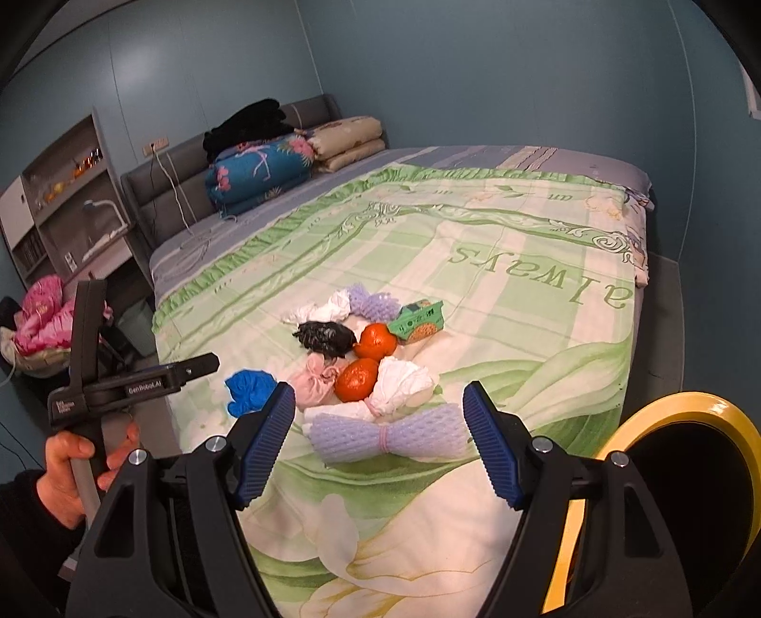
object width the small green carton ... 48mm
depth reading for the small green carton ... 369mm
